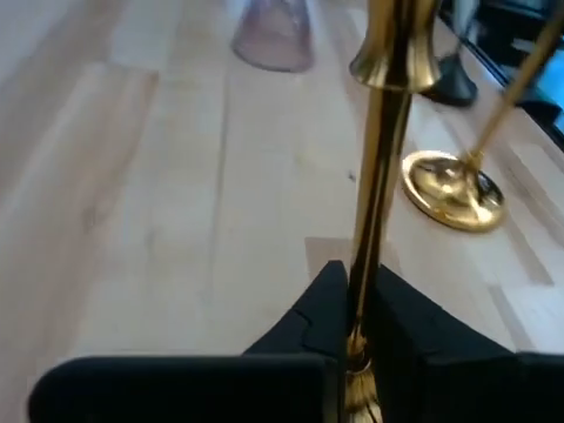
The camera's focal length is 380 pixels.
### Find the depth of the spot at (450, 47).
About 44.2 cm.

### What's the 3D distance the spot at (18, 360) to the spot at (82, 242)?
About 5.2 cm.

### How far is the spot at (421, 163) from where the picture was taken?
About 24.0 cm.

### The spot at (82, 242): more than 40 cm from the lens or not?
Nope.

